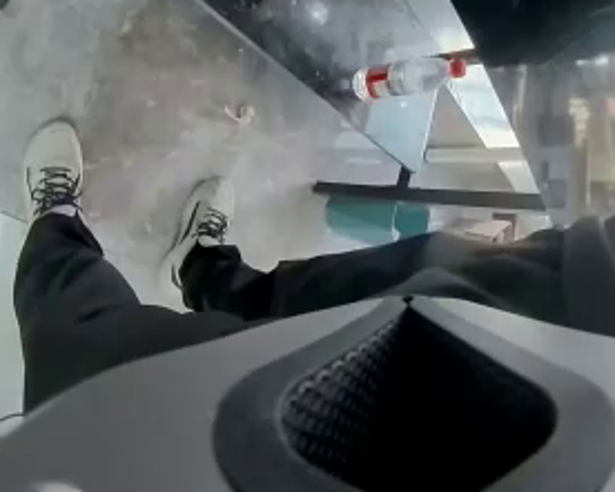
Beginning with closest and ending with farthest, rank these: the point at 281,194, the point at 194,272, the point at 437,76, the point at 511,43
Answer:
the point at 511,43
the point at 437,76
the point at 194,272
the point at 281,194

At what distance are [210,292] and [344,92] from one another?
423 mm

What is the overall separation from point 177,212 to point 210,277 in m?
0.244

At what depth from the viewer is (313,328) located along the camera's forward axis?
9.9cm

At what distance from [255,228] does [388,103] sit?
19.07 inches

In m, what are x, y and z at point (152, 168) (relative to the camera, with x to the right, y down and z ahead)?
(-0.341, -0.151, 0.728)

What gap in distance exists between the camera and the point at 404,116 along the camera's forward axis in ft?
2.373

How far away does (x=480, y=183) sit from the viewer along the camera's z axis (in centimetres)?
166.9

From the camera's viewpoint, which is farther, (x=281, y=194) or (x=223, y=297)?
(x=281, y=194)

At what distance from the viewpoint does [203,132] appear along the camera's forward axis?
0.784 m

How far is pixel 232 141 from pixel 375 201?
410 mm

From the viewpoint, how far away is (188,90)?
73.2cm

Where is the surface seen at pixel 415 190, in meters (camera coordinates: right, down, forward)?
(0.255, -0.126, 0.775)

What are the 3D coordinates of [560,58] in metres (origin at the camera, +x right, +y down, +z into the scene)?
(0.167, -0.118, 0.158)

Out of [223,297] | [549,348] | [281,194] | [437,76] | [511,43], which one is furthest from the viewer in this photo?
[281,194]

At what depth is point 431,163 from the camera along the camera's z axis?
1508 millimetres

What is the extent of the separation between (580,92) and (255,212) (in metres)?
0.821

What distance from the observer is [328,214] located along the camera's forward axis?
1.091 metres

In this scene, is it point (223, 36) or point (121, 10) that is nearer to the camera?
point (121, 10)

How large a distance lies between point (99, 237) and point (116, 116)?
0.242 meters

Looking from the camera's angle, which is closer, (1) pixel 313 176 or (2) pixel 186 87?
(2) pixel 186 87

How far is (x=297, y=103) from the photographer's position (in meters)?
0.938

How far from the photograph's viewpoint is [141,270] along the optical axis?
0.762m
